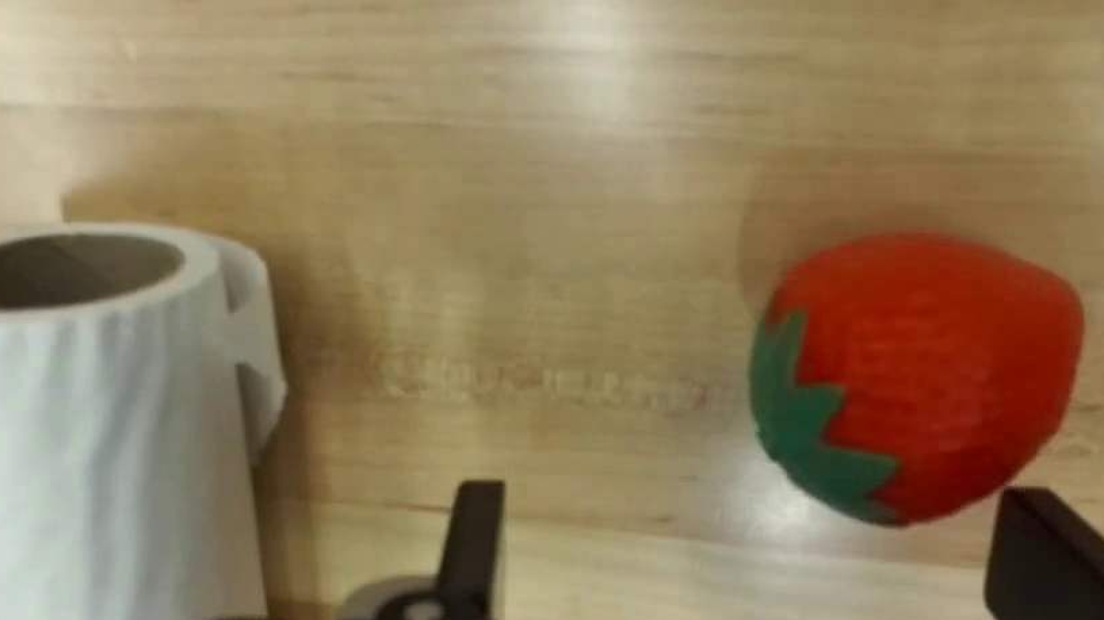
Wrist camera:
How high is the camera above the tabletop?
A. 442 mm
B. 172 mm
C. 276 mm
B
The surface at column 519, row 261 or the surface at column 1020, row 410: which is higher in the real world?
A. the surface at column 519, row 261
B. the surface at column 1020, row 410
B
